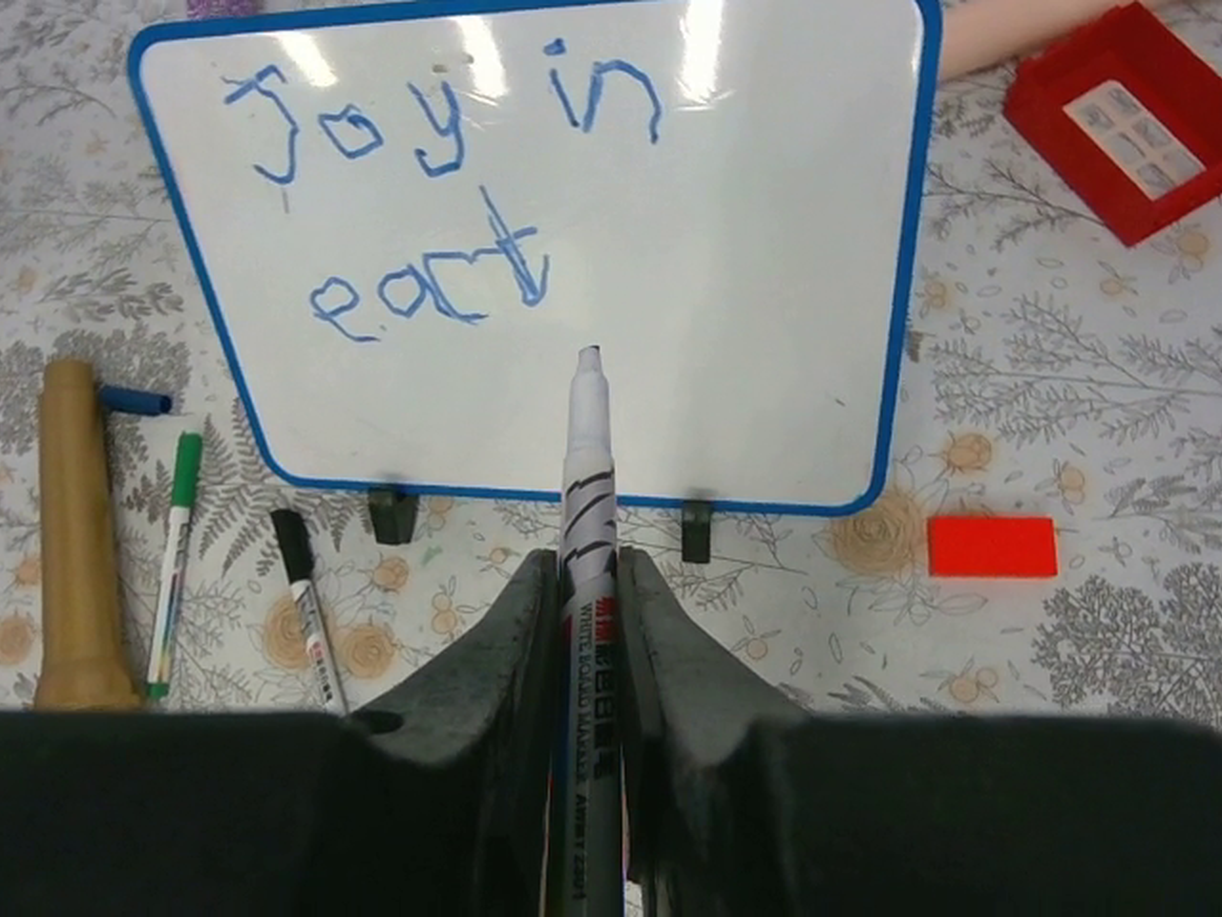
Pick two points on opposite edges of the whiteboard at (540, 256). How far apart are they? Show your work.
Actual size ≈ 29.7 cm
Edge pixels: (191, 256), (911, 256)
Size in the image = 911 - 191 = 720 px
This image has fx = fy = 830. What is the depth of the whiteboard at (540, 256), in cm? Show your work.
Depth = focal length · actual size / size in the image = 830 · 29.7 / 720 = 34.2 cm
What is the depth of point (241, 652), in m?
0.426
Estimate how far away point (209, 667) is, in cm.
42.7
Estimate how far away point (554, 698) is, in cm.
11.6
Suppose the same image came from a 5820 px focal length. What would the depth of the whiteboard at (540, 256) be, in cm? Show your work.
Depth = focal length · actual size / size in the image = 5820 · 29.7 / 720 = 240.1 cm
